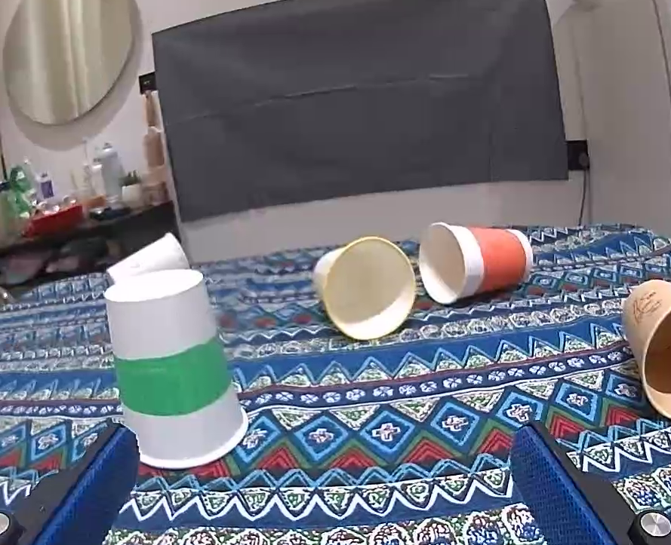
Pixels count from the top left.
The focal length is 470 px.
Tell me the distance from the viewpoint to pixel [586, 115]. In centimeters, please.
Its depth is about 114.9 centimeters.
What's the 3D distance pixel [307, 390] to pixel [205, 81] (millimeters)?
Straight line: 1200 millimeters.
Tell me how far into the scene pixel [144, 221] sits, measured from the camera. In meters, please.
I'd estimate 1.186 meters.
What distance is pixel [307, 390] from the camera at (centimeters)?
The camera is 28.8 centimeters from pixel [307, 390].
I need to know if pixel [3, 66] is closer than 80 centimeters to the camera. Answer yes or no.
no
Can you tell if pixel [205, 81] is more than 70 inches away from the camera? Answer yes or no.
no
